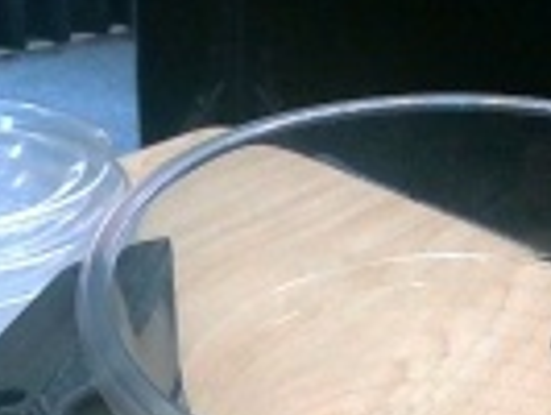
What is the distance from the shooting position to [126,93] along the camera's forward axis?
89.40 inches

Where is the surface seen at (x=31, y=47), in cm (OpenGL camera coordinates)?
(-63.1, 41.4, -249.5)

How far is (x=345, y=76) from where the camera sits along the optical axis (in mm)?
1584

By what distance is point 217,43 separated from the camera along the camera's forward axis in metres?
1.51

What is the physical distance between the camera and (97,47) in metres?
2.56

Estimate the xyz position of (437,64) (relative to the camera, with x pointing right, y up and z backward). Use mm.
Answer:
(264, 229, -1453)

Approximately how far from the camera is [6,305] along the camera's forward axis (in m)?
0.12

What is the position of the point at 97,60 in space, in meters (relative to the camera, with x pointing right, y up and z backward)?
(-0.458, 0.382, -2.476)

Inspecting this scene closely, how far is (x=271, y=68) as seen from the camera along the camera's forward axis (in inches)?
64.33

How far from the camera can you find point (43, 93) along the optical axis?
88.76 inches

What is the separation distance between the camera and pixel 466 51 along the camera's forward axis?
140.7 cm

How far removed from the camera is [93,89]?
2.29m
